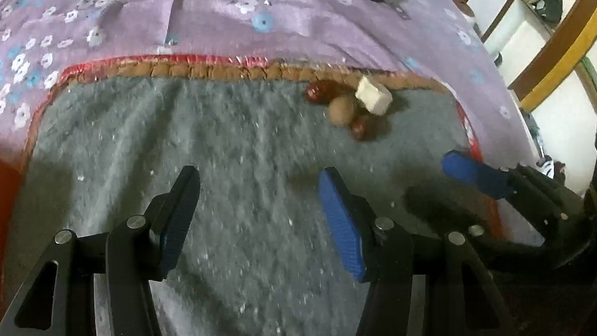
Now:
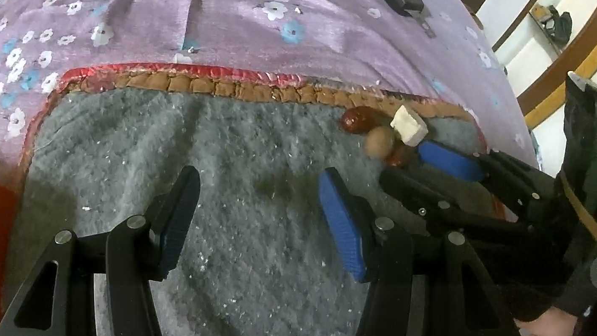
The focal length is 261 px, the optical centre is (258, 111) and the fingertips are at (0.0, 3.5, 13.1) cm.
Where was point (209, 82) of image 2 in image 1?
[185, 67]
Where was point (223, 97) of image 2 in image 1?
[198, 79]
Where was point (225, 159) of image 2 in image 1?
[198, 130]
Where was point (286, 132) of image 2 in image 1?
[253, 105]
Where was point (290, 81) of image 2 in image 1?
[257, 62]
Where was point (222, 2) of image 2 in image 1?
[201, 2]
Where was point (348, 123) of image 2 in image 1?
[310, 93]
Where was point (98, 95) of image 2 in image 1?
[93, 84]
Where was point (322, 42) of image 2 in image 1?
[290, 29]
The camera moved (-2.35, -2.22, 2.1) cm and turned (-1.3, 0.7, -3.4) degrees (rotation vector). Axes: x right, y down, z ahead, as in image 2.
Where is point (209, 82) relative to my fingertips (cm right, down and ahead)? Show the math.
Match in image 1: (185, 67)
Lens distortion: small
With the camera's turn undone = (185, 67) rotated by (1.3, -0.7, 3.4) degrees = (184, 56)
Parallax in y = 56 - 82 = -26 px
Pixels from centre = 56 - 111 = -55 px
Depth = (focal length * move down - pixels from centre * move ahead) / parallax = (261 * (-2.22) - (-55) * 2.1) / (-26) = (-579.42 - (-115.5)) / (-26) = -463.92 / (-26) = 17.8 cm
Right of the camera = (x - centre x) * depth / focal length = (209 - 258) * 17.8 / 261 = -3.3 cm
Down from the camera = (y - centre y) * depth / focal length = (82 - 111) * 17.8 / 261 = -2.0 cm
Offset = (right, down, depth) - fingertips = (-3.3, -2.0, 17.8) - (0.0, 3.5, 13.1) = (-3.3, -5.5, 4.7) cm
Would closing now pinch that exact spot? no
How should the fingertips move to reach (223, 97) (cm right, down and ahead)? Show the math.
Match in image 1: (198, 79)
Lens distortion: small
With the camera's turn undone = (198, 79) rotated by (1.3, -0.7, 3.4) degrees = (197, 69)
Parallax in y = 69 - 97 = -28 px
Pixels from centre = 69 - 111 = -42 px
Depth = (focal length * move down - pixels from centre * move ahead) / parallax = (261 * (-2.22) - (-42) * 2.1) / (-28) = (-579.42 - (-88.2)) / (-28) = -491.22 / (-28) = 17.5 cm
Right of the camera = (x - centre x) * depth / focal length = (223 - 258) * 17.5 / 261 = -2.3 cm
Down from the camera = (y - centre y) * depth / focal length = (97 - 111) * 17.5 / 261 = -0.9 cm
Offset = (right, down, depth) - fingertips = (-2.3, -0.9, 17.5) - (0.0, 3.5, 13.1) = (-2.3, -4.4, 4.4) cm
Would closing now pinch that exact spot? no
